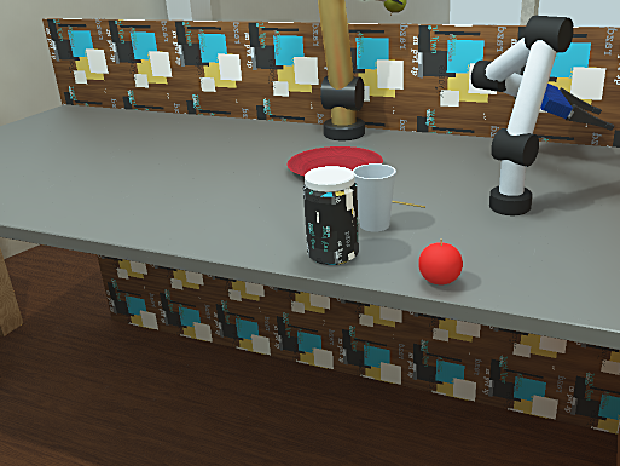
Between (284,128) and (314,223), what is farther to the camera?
(284,128)

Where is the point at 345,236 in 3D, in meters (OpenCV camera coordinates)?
(0.056, 0.006, 1.014)

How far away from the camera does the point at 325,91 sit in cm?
160.7

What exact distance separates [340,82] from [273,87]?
0.919 feet

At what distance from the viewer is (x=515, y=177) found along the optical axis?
114.8 cm

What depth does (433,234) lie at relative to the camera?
3.669 ft

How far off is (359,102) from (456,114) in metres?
0.248

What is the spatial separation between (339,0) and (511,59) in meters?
0.454

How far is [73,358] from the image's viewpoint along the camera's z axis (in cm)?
230.3

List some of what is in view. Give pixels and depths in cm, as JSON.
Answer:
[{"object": "jar", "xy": [331, 214], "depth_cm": 99.2}, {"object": "plate", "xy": [332, 157], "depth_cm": 150.0}, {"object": "cup", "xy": [375, 195], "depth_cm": 110.2}]

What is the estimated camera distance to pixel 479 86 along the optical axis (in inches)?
53.01

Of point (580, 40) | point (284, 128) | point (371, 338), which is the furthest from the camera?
point (371, 338)

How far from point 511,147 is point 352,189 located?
32.9 cm

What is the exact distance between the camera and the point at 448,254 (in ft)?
3.047

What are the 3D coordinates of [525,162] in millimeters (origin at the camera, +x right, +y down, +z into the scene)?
(384, -125, 1123)

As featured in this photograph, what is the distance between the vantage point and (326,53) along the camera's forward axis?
1550mm

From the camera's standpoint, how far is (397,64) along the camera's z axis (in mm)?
1620
